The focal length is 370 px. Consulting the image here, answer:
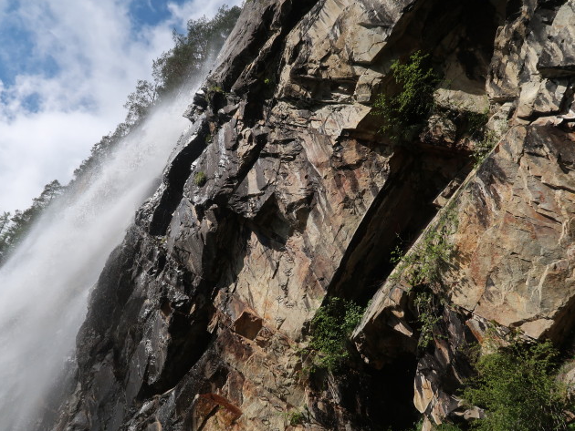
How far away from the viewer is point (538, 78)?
20.3 ft

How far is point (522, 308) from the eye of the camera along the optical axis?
5.83 metres

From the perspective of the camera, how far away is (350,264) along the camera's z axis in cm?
894

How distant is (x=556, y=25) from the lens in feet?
19.2

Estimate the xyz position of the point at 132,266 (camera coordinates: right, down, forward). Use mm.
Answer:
(-5930, 1959, 14327)

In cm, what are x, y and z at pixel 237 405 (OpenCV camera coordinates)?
(-126, 483, 948)

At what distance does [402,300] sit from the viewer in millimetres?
7414

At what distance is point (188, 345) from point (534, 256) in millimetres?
9311

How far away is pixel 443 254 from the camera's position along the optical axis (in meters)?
6.87

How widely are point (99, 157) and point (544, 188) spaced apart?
3387cm

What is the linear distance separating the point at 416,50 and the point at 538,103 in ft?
10.7

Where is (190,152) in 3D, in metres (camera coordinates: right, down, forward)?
(-3.75, -2.43, 14.43)

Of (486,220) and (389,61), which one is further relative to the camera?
(389,61)

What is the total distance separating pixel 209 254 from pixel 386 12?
775 cm

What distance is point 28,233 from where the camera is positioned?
3347 centimetres

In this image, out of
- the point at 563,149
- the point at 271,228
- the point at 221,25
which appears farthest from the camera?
the point at 221,25

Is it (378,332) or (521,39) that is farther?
(378,332)

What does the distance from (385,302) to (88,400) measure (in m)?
12.7

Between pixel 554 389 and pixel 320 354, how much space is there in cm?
472

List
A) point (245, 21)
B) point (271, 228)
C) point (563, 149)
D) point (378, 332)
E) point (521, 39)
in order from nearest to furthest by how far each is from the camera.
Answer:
point (563, 149) → point (521, 39) → point (378, 332) → point (271, 228) → point (245, 21)

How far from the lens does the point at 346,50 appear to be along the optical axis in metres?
8.82

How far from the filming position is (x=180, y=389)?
1031 cm

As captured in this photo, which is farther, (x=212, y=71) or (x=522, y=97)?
(x=212, y=71)
